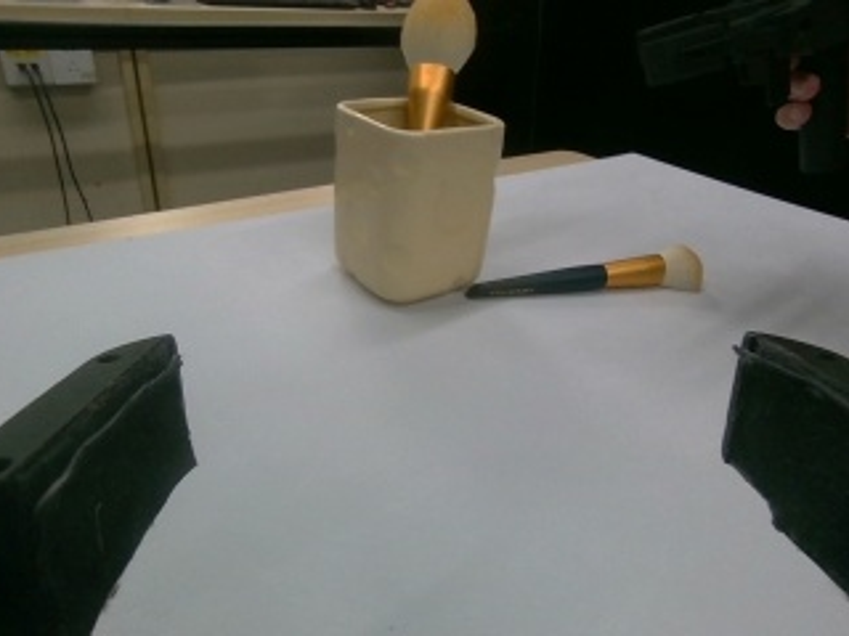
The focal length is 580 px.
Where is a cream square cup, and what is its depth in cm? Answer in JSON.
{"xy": [415, 176], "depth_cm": 31.1}
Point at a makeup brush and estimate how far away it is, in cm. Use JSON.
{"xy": [669, 268], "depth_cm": 39.8}
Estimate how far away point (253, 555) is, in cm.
20.4
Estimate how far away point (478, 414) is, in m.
0.278
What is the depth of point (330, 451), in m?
0.251
